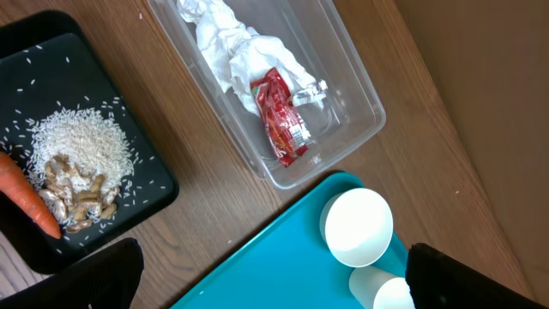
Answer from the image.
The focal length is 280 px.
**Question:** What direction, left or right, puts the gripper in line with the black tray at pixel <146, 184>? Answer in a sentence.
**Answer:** Relative to my fingers, the black tray at pixel <146, 184> is on my left.

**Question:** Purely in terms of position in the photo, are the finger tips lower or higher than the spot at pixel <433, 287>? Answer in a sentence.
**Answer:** The finger tips are higher in the photo.

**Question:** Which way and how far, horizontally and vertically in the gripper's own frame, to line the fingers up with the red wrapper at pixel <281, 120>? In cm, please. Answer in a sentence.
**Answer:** To center the red wrapper at pixel <281, 120> on the tool axis, the gripper moves 0.9 cm to the right and 6.0 cm down.

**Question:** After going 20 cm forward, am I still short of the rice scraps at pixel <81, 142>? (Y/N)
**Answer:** Y

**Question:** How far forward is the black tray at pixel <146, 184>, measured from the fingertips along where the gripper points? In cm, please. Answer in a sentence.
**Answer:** To be level with the black tray at pixel <146, 184>, the gripper must still advance 25.4 cm.

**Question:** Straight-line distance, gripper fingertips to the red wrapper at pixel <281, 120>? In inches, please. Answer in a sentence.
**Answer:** The Euclidean distance from the gripper fingertips to the red wrapper at pixel <281, 120> is 12.6 in.

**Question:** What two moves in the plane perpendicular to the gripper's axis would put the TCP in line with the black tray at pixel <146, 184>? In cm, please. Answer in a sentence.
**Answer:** To line the gripper up with the black tray at pixel <146, 184> in its own frame, it should move 17.8 cm to the left and 13.3 cm down.

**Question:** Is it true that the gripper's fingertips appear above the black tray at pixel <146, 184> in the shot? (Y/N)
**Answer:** N.

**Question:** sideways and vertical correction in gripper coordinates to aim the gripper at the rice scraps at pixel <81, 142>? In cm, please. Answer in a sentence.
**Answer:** To center the rice scraps at pixel <81, 142> on the tool axis, the gripper moves 24.8 cm to the left and 6.8 cm down.

